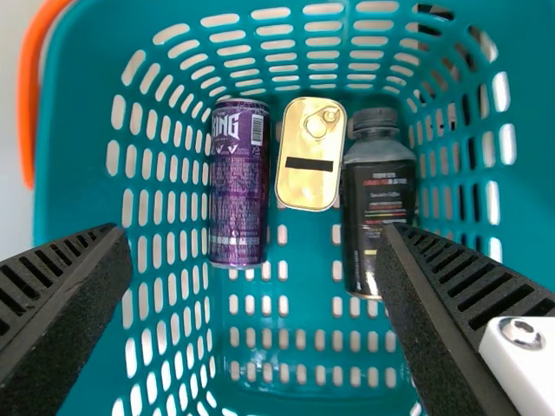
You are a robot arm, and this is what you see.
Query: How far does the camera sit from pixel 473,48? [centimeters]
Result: Around 19.5 cm
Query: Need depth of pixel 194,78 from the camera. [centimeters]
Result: Around 26.2 cm
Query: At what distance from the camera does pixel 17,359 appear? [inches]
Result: Around 2.5 in
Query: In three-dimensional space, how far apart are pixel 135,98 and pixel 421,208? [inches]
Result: Around 9.2 in
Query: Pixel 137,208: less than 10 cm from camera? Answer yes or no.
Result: No
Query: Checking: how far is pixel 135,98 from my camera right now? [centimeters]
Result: Around 21.8 cm
